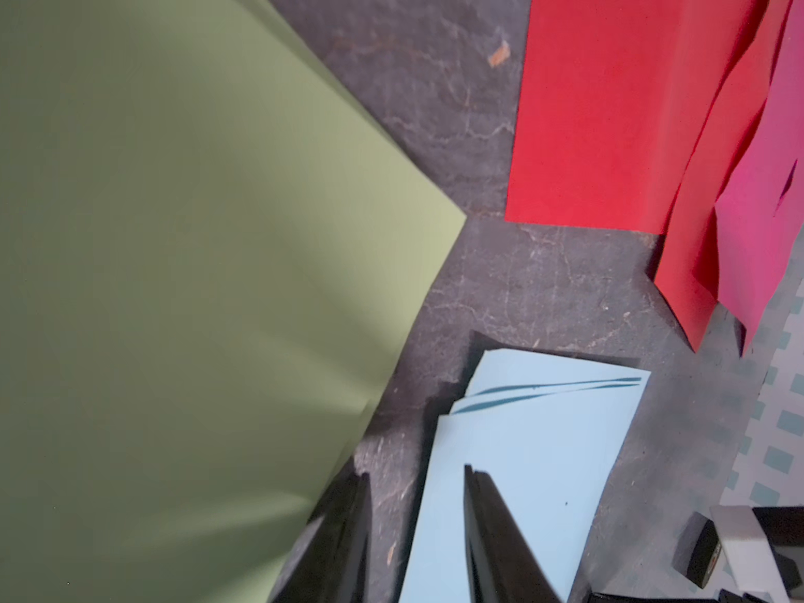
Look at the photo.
Prompt: Test item: indicate whether the curled-up blue sheet at pixel <544, 440> is located left or right of the gripper. Answer in a sentence.
Response: Pretty sure it's right.

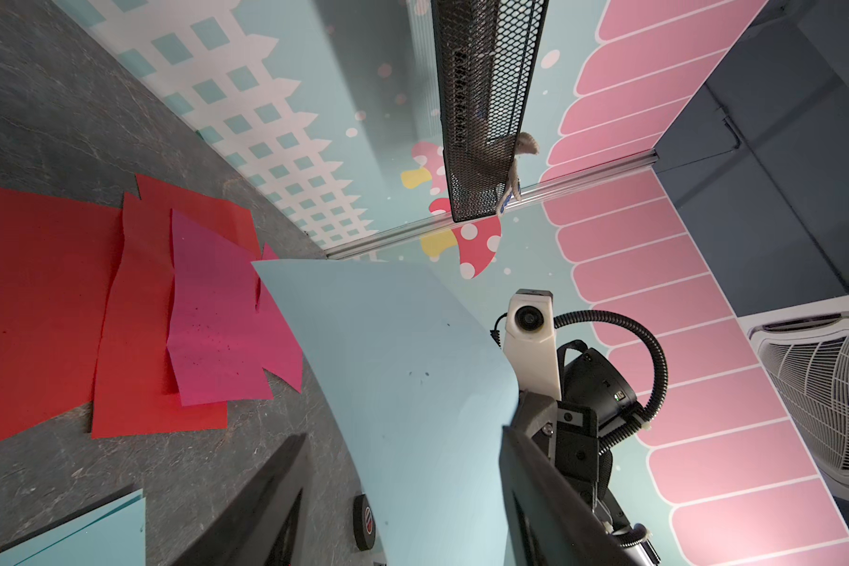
Prompt: Test item: indicate whether the sheet at pixel <33, 250> is located left or right of the gripper. Answer in a sentence.
Response: Pretty sure it's left.

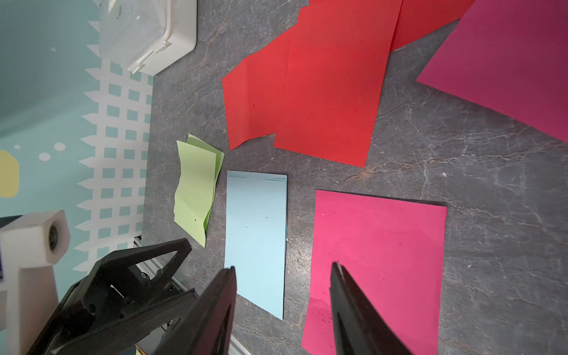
Prompt: Test item: indicate whether the light blue paper sheet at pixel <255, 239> is located left or right of the gripper. Answer in a sentence.
Response: Pretty sure it's left.

